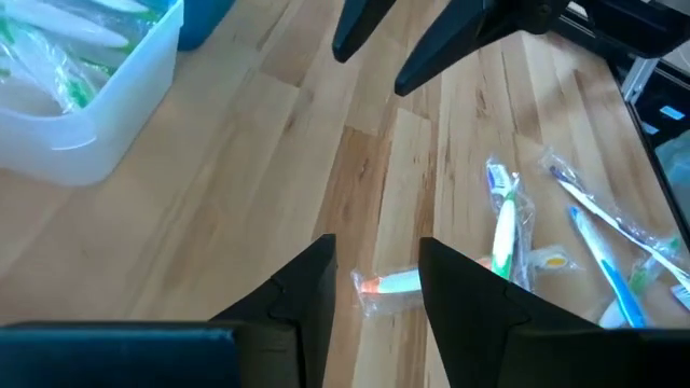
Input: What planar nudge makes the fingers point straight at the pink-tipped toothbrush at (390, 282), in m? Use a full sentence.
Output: The horizontal and vertical correction to target the pink-tipped toothbrush at (390, 282) is 0.019 metres right and 0.079 metres down.
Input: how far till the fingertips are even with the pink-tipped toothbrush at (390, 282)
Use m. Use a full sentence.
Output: The along-axis distance from the fingertips to the pink-tipped toothbrush at (390, 282) works out to 0.105 metres.
